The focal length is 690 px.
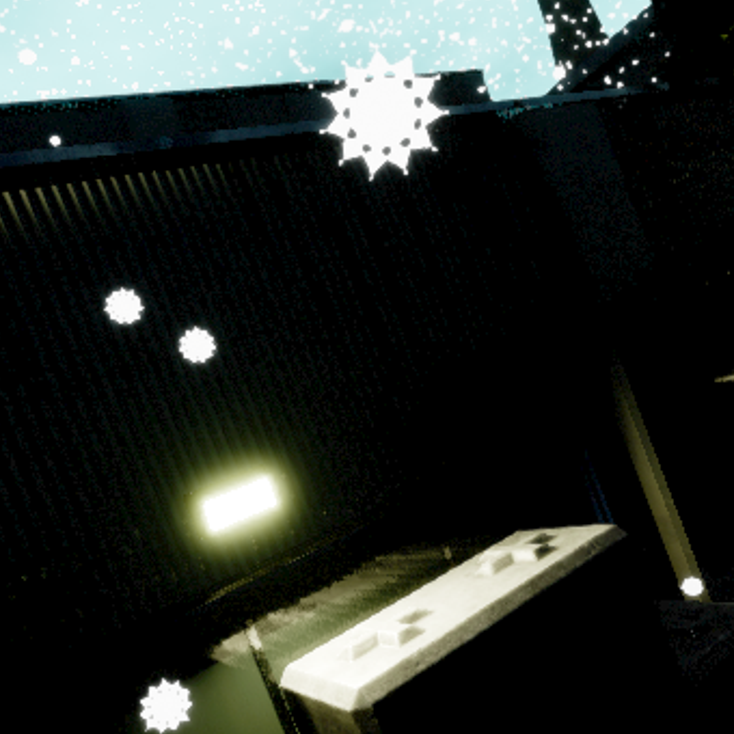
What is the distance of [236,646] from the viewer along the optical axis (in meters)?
3.95

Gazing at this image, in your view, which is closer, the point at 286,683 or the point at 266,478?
the point at 286,683

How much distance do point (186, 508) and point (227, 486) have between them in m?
0.28

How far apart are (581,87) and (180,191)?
37.3 metres

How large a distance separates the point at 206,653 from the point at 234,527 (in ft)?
2.46

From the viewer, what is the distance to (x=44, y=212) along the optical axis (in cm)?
400

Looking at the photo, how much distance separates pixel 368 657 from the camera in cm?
328

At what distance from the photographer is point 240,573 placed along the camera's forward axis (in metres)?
3.96

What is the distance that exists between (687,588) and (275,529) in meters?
2.86

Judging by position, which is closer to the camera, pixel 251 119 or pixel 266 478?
pixel 266 478

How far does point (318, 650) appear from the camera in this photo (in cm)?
371

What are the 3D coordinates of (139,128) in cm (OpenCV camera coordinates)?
(-403, -414, 1300)

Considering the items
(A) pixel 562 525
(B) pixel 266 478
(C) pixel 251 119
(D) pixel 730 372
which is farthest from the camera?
(C) pixel 251 119

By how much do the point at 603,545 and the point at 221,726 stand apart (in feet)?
7.94

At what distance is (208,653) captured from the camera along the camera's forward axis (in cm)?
387

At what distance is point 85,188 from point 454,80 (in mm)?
14729

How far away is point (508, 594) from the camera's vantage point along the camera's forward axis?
135 inches

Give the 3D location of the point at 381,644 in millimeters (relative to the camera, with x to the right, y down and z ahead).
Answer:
(71, 1430, 3390)

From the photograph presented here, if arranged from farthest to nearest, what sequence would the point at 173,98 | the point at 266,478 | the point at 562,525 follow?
the point at 173,98 > the point at 562,525 > the point at 266,478

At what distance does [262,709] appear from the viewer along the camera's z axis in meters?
3.92

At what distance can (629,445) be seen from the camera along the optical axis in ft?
18.8

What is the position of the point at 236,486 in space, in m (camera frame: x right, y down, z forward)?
(-0.74, 0.70, 3.89)
